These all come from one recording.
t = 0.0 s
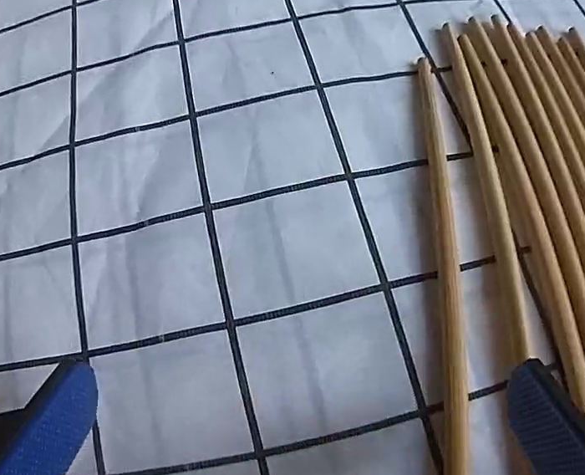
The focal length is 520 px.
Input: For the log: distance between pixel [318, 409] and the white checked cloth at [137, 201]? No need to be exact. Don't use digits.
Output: eighty-nine millimetres
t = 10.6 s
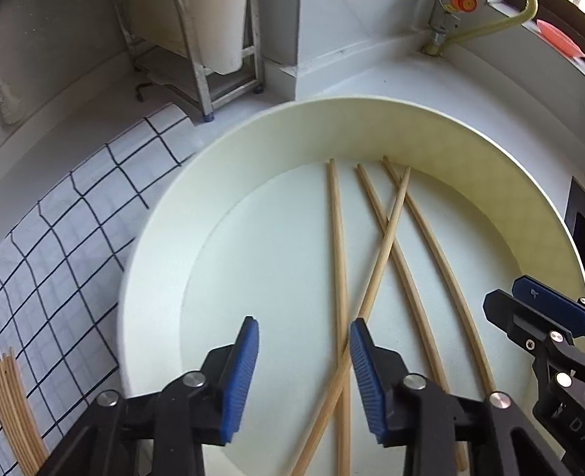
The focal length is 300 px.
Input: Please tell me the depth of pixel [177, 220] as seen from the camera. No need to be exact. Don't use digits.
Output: one hundred fifty-nine millimetres
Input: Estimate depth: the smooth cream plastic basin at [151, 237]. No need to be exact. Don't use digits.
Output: one hundred thirty-nine millimetres
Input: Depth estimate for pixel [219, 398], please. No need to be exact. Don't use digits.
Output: seventy-one millimetres
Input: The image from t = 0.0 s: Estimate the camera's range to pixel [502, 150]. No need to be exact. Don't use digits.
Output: one hundred sixty-eight millimetres
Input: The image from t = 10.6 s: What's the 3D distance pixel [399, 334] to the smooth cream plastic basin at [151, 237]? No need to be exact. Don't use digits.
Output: one hundred fifty-five millimetres
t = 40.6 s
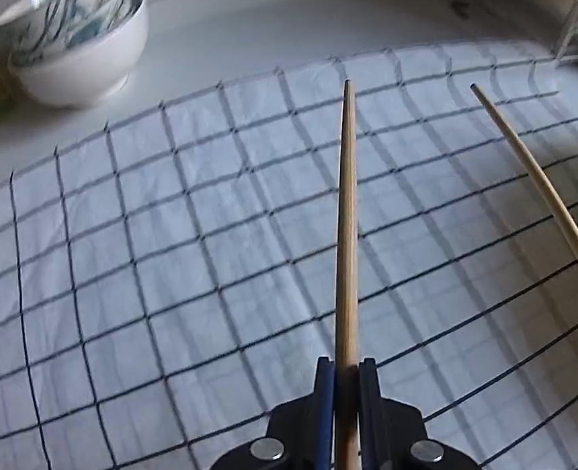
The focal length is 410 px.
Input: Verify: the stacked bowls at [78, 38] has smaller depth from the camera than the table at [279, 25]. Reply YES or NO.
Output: YES
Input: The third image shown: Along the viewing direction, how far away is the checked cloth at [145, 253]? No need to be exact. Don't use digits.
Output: two hundred fifty-six millimetres
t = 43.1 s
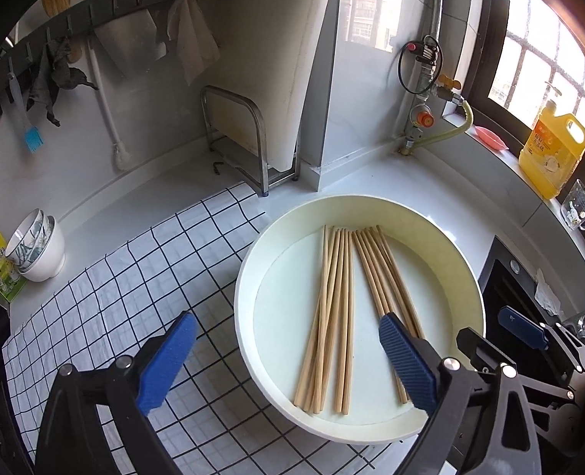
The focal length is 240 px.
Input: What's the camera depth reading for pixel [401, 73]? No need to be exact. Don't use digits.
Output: three hundred fifty-one millimetres
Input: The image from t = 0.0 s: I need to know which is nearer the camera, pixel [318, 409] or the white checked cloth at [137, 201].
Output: pixel [318, 409]
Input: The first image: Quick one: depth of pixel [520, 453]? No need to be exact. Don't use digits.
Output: one hundred thirty millimetres
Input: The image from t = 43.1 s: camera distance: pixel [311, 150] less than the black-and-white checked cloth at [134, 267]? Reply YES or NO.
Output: NO
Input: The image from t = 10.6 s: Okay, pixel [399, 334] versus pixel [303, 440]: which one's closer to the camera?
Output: pixel [303, 440]
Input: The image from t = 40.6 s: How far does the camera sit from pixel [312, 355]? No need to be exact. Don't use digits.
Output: two hundred eighteen millimetres
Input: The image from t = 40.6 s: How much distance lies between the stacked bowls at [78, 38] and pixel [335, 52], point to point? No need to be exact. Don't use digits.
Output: two hundred thirty-four millimetres
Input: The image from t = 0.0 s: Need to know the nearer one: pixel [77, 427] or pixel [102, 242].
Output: pixel [77, 427]
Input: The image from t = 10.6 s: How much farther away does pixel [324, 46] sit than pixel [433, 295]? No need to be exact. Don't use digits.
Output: ninety-three millimetres
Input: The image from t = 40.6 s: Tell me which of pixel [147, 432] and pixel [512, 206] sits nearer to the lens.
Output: pixel [147, 432]
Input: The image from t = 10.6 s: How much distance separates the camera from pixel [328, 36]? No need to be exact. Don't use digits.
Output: two hundred sixty-four millimetres
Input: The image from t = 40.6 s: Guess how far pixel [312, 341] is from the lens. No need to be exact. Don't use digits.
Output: two hundred twenty-two millimetres
